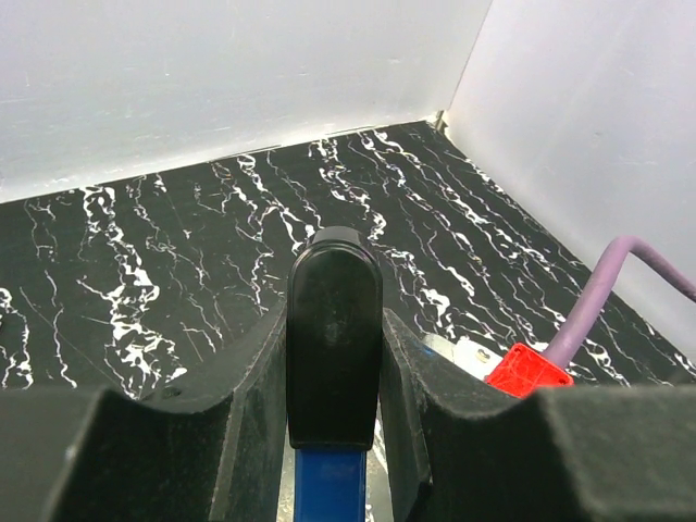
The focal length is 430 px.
Input: Would you say the spot at <319, 293> sits under 16 centimeters away from the camera?
Output: Yes
Input: Would you say the spot at <546, 238> sits under 37 centimeters away from the camera?
Output: No
Input: Would you say the spot at <535, 333> sits under 100 centimeters away from the camera?
Output: Yes
Input: Would you say the spot at <504, 314> sits under 100 centimeters away from the camera?
Output: Yes
Input: Would you say the spot at <72, 311> sits under 100 centimeters away from the camera?
Output: Yes
